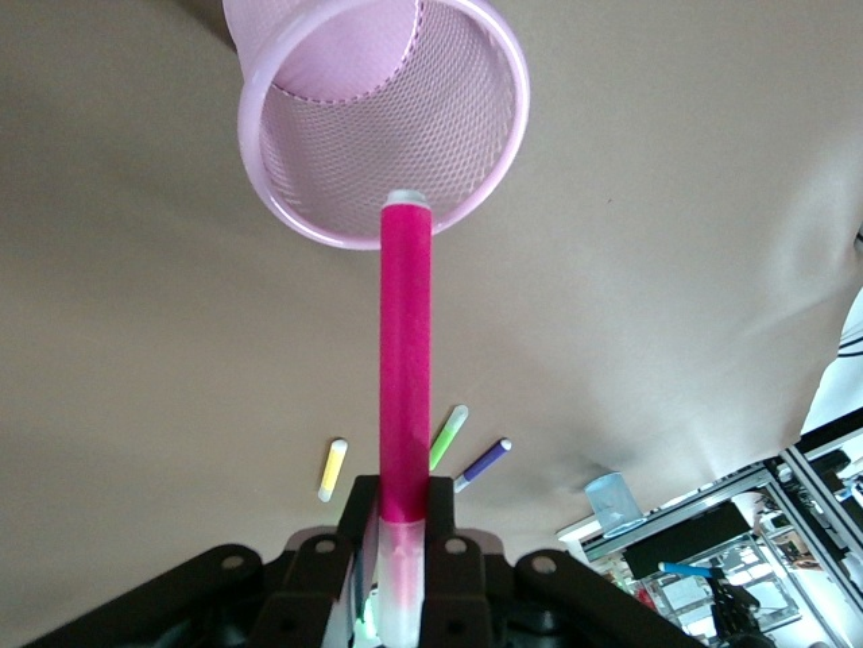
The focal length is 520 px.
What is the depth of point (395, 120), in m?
0.221
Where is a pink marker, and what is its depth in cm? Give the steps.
Location: (406, 216)
Edge pixels: (381, 418), (430, 419)
Apparent size = sqrt((430 - 381)**2 + (419 - 418)**2) = 49 px
Physical size ~ 1.4 cm
Depth = focal length * physical size / apparent size = 520 * 1.4 / 49 = 14.9 cm
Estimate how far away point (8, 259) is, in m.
0.253
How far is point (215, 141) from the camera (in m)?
0.241
